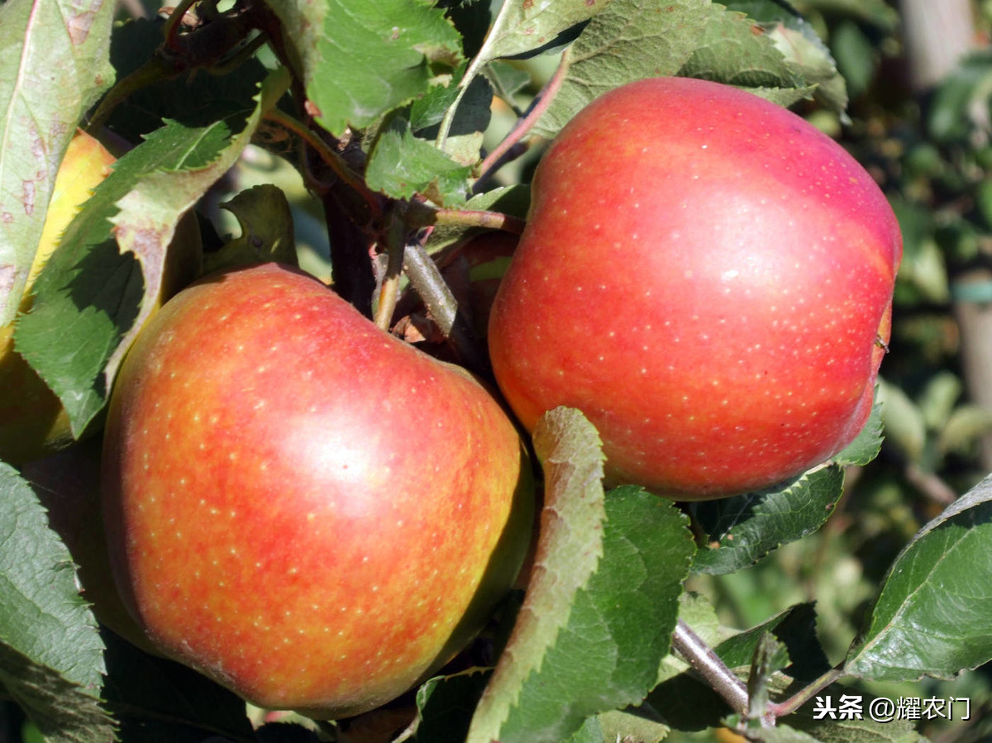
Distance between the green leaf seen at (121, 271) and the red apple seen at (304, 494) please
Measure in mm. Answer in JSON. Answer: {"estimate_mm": 50}
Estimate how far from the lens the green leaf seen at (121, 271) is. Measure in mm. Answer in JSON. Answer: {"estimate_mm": 260}
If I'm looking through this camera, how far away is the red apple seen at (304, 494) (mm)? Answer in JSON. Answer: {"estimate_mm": 261}
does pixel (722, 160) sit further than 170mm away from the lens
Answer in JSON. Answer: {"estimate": true}
